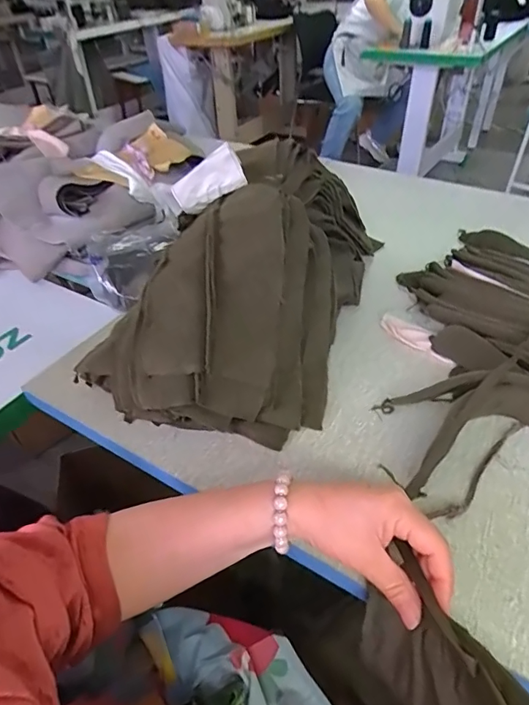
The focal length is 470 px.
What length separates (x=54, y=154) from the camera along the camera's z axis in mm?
850

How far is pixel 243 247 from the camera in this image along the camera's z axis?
46.6 centimetres

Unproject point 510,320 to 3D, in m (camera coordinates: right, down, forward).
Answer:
(0.278, -0.036, 0.531)

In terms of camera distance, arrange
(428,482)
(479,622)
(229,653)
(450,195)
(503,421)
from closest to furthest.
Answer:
(479,622) → (428,482) → (503,421) → (229,653) → (450,195)

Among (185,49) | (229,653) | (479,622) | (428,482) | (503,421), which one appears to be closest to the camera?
(479,622)

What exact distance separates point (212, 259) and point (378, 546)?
0.979 ft

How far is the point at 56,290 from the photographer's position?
2.283 feet

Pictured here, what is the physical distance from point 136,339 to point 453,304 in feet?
1.243

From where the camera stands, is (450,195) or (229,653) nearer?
(229,653)

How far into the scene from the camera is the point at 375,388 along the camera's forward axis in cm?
52.0

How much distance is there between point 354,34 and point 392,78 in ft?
0.949

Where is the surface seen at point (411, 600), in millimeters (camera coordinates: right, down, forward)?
(99, 167, 313)

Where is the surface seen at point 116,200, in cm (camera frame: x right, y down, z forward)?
(-22.8, -23.3, 71.5)

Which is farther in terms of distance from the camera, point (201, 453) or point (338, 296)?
point (338, 296)

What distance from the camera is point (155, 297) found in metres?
0.464

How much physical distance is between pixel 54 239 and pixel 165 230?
16.5 centimetres

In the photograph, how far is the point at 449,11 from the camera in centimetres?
203.4

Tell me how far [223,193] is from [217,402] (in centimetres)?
24.9

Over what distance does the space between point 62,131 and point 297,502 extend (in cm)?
85.5

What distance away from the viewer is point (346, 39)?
2.437 meters

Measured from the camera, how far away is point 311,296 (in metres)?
0.516

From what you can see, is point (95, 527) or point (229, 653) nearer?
point (95, 527)

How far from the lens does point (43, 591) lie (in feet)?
0.874
